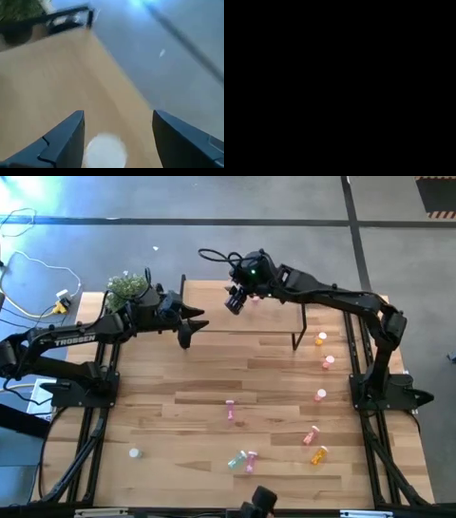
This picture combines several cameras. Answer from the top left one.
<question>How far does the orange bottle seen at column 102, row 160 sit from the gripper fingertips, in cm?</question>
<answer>About 3.6 cm</answer>
